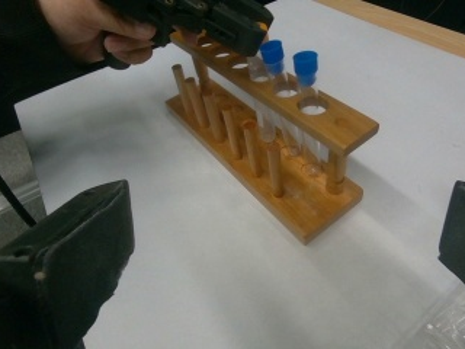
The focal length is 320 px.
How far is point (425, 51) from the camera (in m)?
0.42
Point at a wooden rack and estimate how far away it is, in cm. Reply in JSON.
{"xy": [308, 199], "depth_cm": 26.1}
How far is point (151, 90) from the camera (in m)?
0.42
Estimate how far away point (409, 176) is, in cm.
28.6
